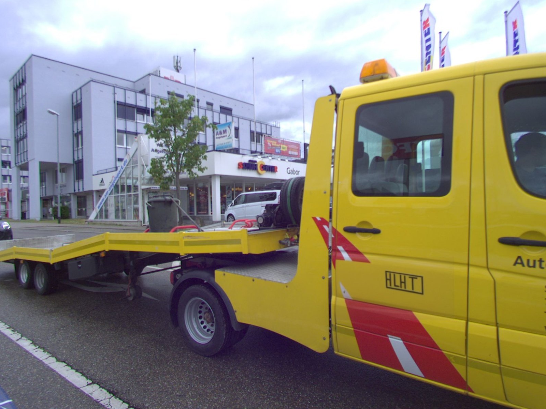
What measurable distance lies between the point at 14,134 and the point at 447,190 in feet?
161

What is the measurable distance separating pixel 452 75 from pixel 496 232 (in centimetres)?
94

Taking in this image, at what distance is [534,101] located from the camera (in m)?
1.97

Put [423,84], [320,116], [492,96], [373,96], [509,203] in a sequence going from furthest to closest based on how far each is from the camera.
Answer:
[320,116], [373,96], [423,84], [492,96], [509,203]

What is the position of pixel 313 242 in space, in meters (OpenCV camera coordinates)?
(0.44, 0.41, 3.74)

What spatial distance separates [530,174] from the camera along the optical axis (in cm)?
190

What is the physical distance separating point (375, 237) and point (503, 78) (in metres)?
1.11

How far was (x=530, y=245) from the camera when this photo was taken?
1.86 m

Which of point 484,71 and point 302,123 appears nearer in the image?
point 484,71

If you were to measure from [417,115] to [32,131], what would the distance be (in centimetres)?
4139

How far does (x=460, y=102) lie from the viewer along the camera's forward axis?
2080 mm

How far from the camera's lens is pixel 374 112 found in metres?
2.46

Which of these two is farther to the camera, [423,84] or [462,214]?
[423,84]

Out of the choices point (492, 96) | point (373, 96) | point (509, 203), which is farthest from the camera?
point (373, 96)

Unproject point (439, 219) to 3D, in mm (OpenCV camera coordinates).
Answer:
(981, 86, 2094)

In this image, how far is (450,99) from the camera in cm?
211

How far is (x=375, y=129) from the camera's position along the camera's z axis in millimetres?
2332

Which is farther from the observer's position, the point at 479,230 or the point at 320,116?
the point at 320,116

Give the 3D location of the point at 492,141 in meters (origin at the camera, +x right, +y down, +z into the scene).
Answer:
(1.19, -0.34, 1.95)

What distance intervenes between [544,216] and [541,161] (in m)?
0.30

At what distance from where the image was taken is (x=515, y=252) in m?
1.91

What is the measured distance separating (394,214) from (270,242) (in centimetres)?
163

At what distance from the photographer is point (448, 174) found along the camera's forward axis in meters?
2.09
